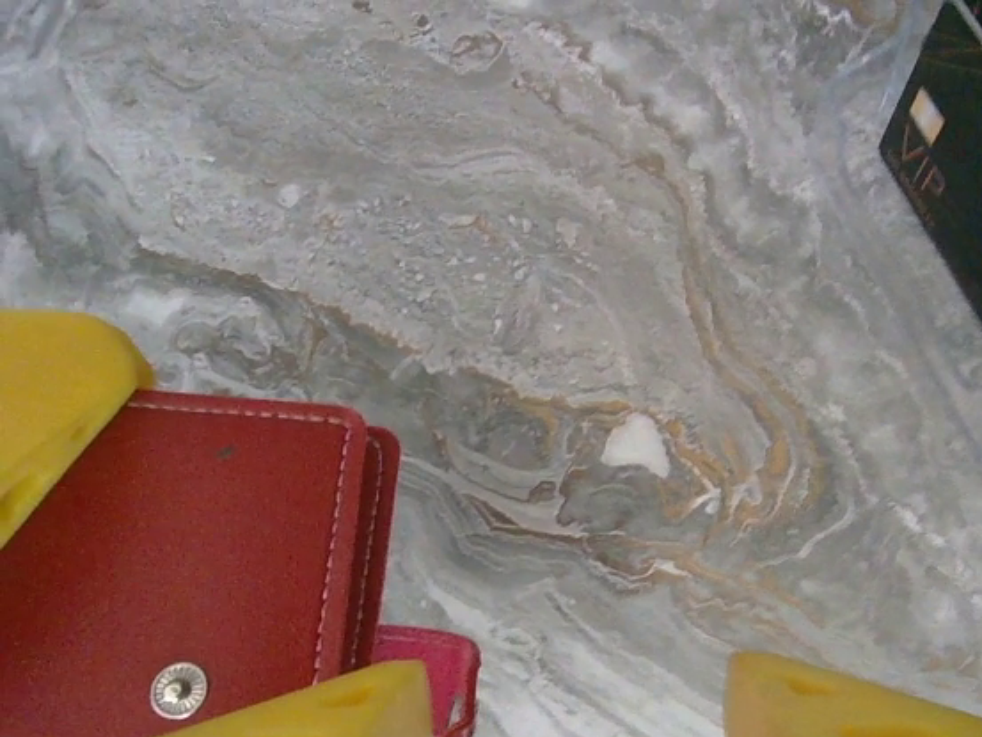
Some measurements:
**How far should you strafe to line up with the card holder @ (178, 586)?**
It comes to 0.069 metres to the left.

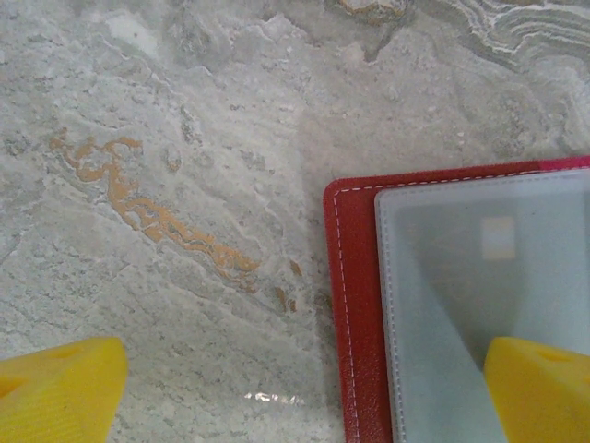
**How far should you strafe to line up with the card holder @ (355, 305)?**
It comes to 0.014 metres to the right.

